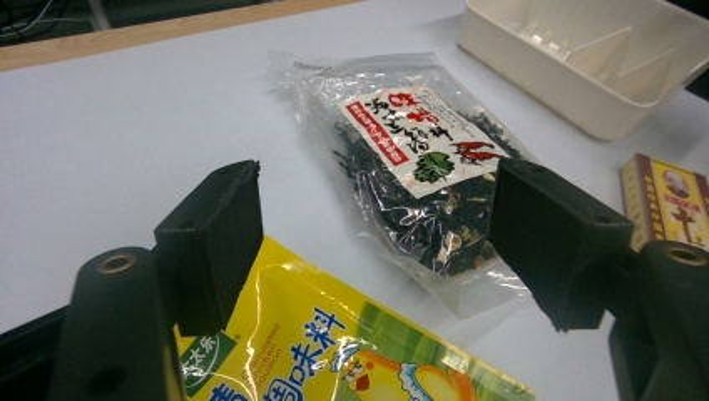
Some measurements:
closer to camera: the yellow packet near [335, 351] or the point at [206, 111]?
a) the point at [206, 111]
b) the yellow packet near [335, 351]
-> b
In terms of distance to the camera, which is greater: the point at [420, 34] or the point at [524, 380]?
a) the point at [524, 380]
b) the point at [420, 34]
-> b
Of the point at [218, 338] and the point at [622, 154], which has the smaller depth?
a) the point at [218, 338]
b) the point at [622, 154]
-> a
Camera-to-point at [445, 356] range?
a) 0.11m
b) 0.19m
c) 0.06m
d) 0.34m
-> b
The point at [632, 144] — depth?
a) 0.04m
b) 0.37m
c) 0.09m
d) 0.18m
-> b
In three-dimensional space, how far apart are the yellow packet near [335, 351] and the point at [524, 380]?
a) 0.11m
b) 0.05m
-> a
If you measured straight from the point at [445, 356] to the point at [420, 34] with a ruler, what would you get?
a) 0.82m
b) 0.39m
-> b
